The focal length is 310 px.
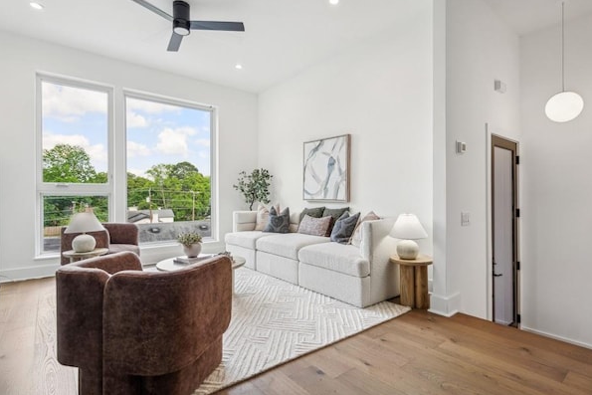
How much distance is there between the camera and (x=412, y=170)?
3.73 metres

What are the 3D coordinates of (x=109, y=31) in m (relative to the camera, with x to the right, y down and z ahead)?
(-2.34, -2.09, 3.97)

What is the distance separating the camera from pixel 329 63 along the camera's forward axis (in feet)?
15.7

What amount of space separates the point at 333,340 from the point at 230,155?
14.3 ft

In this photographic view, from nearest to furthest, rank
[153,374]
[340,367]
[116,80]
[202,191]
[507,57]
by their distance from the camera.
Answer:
[153,374] → [340,367] → [507,57] → [116,80] → [202,191]

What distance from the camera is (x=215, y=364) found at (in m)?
2.04

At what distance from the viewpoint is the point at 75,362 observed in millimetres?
1588

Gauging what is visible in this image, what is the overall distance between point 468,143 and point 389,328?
1.98 metres

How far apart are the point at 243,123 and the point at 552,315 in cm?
563

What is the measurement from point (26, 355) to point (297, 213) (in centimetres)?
362

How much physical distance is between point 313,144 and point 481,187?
2497mm

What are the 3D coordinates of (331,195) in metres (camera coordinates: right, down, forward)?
(0.54, -0.03, 4.71)

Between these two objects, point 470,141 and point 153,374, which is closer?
point 153,374

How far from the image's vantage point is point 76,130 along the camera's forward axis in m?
4.62

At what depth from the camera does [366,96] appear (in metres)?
4.27

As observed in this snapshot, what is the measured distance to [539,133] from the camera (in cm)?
389

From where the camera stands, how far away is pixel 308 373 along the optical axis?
2.02m

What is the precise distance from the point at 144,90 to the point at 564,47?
580 cm

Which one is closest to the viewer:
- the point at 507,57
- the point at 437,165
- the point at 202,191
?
the point at 437,165

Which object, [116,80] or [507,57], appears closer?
[507,57]

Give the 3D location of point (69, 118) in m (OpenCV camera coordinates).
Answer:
(-3.28, -1.14, 4.58)

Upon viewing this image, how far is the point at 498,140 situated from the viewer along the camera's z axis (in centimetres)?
367

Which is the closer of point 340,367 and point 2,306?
point 340,367
